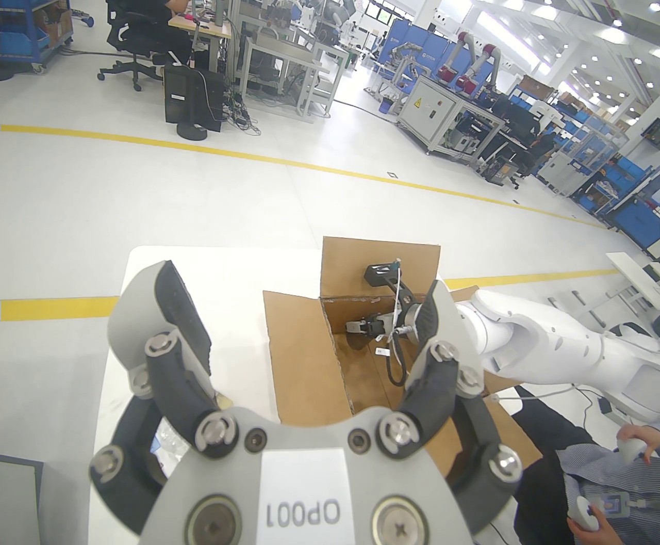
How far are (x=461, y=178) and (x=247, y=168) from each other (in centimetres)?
359.0

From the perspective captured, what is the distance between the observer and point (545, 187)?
20.058 ft

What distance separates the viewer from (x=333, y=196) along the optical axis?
225.3cm

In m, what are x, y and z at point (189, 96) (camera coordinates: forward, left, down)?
(2.007, 1.051, -1.455)

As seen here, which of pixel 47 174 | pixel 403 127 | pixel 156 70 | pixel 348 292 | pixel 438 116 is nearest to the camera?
pixel 348 292

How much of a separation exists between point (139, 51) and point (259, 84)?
1570 millimetres

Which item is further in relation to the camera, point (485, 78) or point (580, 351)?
point (485, 78)

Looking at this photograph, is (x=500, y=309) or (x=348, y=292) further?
(x=348, y=292)

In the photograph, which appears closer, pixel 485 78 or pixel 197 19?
pixel 197 19

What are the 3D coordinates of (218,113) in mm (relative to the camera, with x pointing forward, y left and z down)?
(2220, 880, -1431)

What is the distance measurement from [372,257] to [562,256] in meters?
4.571

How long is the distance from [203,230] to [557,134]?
22.462ft

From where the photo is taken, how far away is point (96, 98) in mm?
2007

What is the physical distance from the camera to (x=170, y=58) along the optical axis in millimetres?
2304

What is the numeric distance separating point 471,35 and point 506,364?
5313 mm

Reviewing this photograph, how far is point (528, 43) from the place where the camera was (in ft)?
18.608

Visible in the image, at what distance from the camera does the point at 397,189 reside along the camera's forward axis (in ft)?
9.273

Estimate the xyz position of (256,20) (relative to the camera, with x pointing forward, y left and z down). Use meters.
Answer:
(2.631, 0.659, -2.822)

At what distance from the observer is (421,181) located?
3257mm

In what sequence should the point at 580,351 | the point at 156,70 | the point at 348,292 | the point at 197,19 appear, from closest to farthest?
the point at 580,351 < the point at 348,292 < the point at 197,19 < the point at 156,70

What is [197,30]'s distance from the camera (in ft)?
5.705

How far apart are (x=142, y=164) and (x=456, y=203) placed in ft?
11.261

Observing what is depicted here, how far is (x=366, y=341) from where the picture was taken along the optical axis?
571 mm
